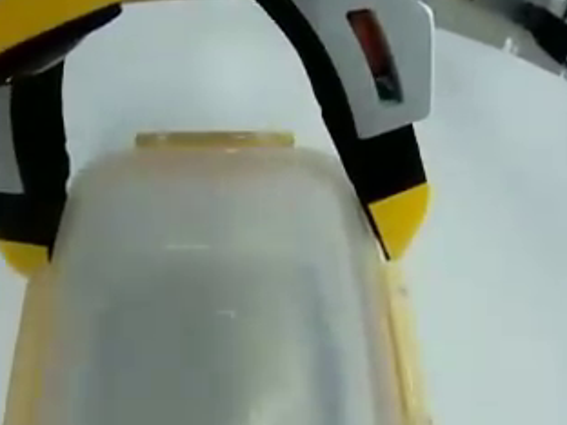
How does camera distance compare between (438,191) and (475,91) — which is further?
(475,91)

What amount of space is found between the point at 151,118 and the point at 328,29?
0.734 ft

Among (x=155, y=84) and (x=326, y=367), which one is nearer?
(x=326, y=367)

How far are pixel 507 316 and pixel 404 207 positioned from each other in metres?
0.156

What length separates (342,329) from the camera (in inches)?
5.80

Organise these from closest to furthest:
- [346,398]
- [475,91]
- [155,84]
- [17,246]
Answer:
1. [17,246]
2. [346,398]
3. [155,84]
4. [475,91]

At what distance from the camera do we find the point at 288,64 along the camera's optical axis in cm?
34.0

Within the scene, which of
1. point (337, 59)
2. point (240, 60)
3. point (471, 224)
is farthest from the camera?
point (240, 60)

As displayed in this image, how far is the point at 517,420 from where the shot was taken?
0.165 meters

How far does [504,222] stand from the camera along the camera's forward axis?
25.7 centimetres

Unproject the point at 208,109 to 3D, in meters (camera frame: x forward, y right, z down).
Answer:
(0.280, -0.053, -0.078)

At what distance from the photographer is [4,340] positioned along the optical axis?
151 millimetres

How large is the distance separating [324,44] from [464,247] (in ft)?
0.656

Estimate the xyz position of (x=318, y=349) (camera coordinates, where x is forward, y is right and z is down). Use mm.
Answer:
(143, 15, 52)

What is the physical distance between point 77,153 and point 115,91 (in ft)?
0.255

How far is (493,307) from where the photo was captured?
0.208 metres

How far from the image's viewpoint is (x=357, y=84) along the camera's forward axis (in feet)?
0.264

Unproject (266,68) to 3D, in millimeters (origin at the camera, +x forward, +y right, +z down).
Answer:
(330, -11, -131)

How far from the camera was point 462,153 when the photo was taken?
11.74 inches

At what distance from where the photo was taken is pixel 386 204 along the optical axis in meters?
0.107

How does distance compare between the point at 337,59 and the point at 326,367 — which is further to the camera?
the point at 326,367

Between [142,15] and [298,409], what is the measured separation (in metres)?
0.447

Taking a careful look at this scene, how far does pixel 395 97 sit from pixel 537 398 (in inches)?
7.95
